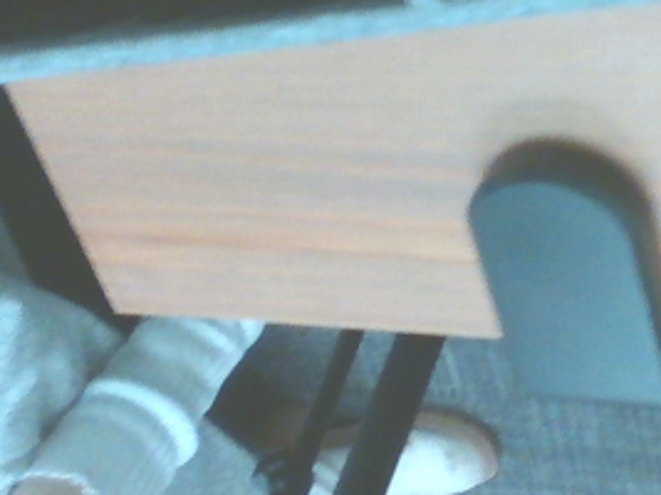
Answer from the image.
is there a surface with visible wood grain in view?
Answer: Yes, there's a flat panel with wood grain.
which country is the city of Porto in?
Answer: Portugal
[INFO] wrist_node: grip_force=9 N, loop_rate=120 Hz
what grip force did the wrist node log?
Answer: It logged a grip force of 9 N.
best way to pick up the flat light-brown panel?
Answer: Grip it by its edges, keep it level
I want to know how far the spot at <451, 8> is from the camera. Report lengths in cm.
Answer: 21.0
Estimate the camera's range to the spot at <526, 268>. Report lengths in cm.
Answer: 32.7
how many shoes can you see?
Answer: One pale shoe is visible.
